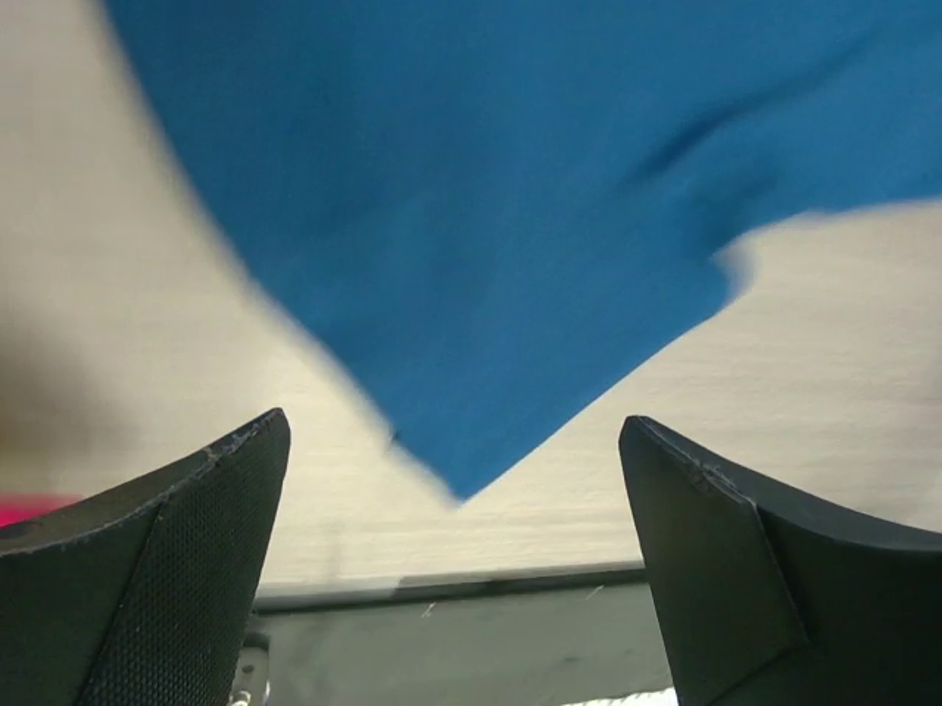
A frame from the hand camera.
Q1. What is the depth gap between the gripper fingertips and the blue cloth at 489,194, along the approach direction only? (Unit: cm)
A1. 12 centimetres.

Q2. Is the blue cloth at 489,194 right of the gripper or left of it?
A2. Right, judging by the image.

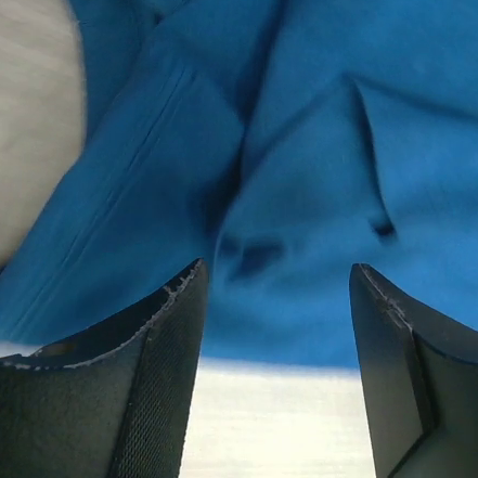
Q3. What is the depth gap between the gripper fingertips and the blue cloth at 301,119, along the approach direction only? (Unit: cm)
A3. 5 centimetres.

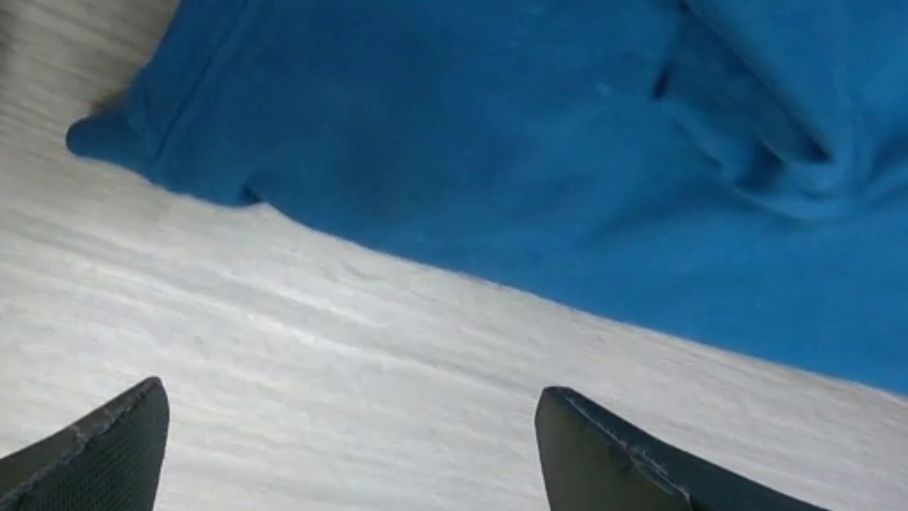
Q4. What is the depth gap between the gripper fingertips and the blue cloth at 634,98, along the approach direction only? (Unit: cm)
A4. 9 centimetres.

